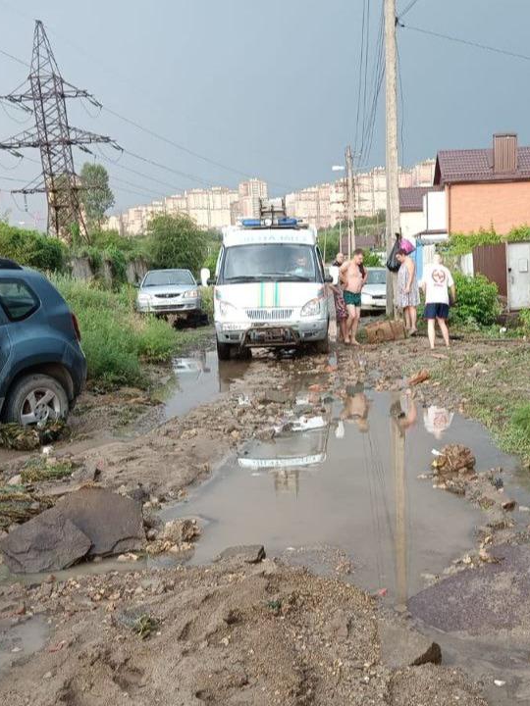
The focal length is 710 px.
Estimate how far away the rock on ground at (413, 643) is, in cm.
317.2
